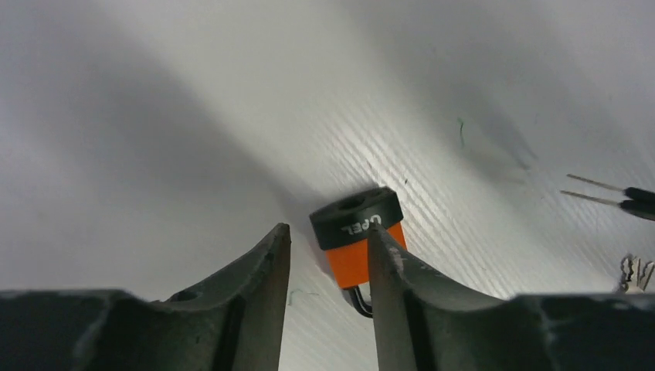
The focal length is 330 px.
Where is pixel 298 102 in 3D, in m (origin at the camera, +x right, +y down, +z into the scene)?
(-0.018, -0.043, 0.171)

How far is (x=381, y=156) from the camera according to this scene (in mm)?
184

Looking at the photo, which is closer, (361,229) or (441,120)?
(361,229)

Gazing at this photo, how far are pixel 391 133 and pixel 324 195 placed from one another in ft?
0.165

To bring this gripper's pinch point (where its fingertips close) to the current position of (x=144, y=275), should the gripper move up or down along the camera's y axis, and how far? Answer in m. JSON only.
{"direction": "down", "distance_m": 0.027}

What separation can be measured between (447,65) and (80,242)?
0.210 metres

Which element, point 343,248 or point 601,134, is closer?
point 343,248

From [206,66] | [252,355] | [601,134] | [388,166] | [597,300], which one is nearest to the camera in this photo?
[597,300]

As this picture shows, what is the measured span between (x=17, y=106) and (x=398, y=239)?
0.186m

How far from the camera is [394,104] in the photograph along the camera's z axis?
7.15 inches

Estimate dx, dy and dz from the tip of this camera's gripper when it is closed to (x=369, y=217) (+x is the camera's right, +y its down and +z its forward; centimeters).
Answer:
(2.0, -0.4, 1.2)

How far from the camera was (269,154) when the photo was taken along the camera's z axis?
17.2cm

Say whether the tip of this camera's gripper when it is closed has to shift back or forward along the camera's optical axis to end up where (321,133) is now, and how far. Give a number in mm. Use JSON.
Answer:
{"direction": "forward", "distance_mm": 27}

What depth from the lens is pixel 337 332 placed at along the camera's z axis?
195 millimetres

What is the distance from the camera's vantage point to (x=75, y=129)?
0.502 feet

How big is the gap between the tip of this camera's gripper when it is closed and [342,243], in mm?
18

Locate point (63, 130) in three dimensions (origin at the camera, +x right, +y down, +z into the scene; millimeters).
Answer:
(-124, -26, 152)

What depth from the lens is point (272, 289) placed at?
9.9 cm

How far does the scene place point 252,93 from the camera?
0.546ft

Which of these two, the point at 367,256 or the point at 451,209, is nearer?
the point at 367,256

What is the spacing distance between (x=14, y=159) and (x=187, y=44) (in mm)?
94

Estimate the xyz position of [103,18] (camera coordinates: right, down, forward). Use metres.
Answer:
(-0.104, -0.076, 0.149)

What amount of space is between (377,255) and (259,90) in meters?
0.103

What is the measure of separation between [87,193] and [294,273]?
4.30 inches

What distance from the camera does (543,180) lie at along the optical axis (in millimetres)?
208

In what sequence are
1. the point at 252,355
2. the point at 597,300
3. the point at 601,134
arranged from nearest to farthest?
the point at 597,300, the point at 252,355, the point at 601,134

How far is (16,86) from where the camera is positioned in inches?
5.76
